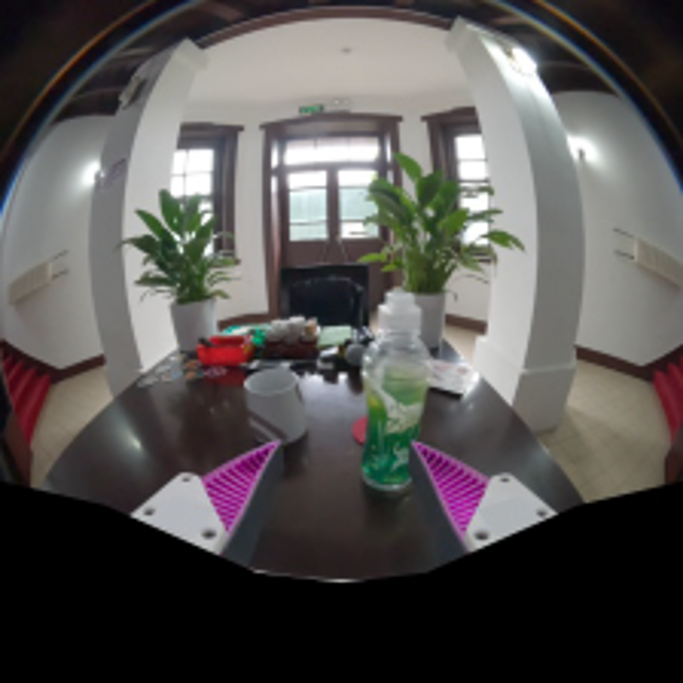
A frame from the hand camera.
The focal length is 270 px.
How far is the spot at pixel 278,208 located from the door at pixel 324,199? Round it.
=> 0.6 metres
From where this photo was taken, how far away is the spot at pixel 461,141? Round it.
=> 2.3 metres
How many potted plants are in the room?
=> There are two potted plants.
Compare the depth of the spot at pixel 263,147 and the door at pixel 324,199; which is closer to the camera?
=> the spot at pixel 263,147
Which sits in front relative to the camera, the spot at pixel 437,126 or the spot at pixel 364,144?
=> the spot at pixel 437,126
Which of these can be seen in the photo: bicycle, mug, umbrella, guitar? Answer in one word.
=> Mug
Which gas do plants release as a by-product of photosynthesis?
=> Plants release oxygen during photosynthesis.
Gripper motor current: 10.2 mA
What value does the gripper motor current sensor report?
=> 10.2 mA
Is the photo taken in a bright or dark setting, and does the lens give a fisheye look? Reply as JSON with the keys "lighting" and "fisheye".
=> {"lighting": "bright", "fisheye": true}
